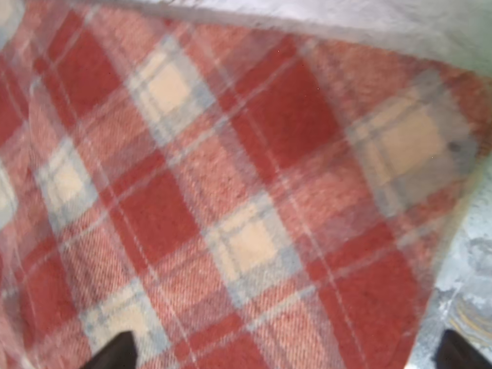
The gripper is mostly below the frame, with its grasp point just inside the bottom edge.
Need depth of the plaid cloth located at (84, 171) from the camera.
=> 8.4 inches
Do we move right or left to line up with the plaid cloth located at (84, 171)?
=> left
